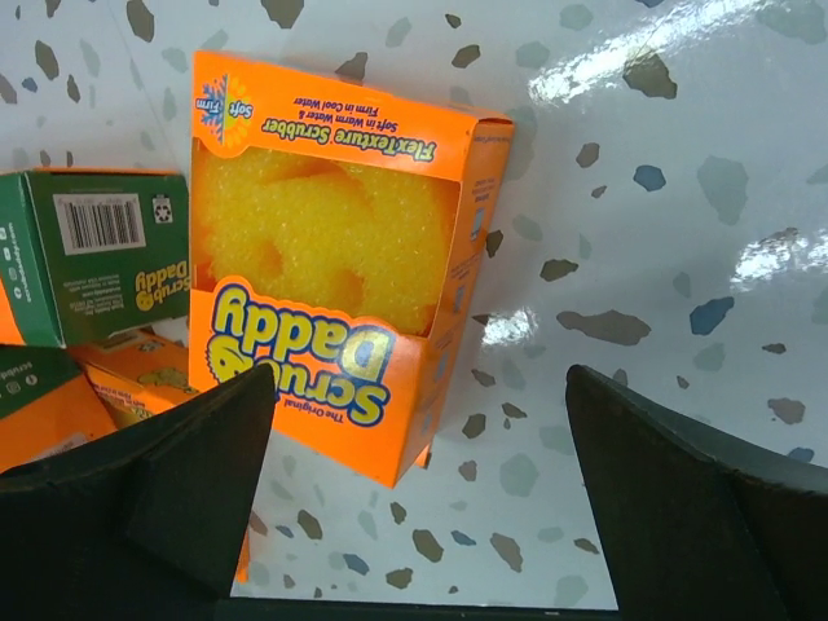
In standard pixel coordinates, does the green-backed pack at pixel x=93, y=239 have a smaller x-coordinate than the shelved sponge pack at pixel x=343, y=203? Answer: yes
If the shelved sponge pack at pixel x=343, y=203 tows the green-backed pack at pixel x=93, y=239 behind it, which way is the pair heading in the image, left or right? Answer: right
